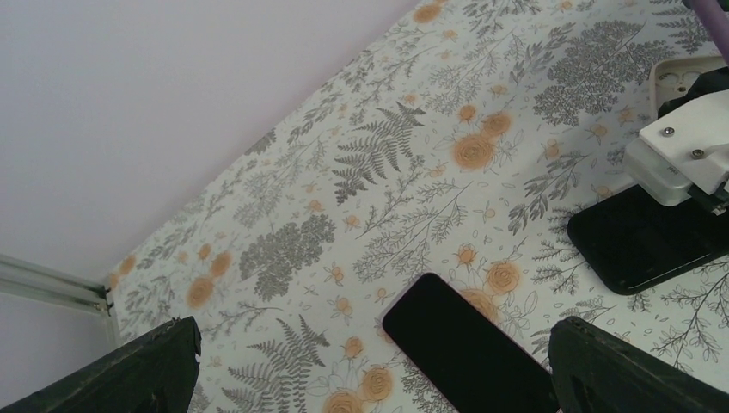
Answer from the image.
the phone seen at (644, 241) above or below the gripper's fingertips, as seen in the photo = above
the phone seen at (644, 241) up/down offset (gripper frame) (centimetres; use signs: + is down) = 7.8
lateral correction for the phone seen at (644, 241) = right
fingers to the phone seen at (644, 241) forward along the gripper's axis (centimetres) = 18.4
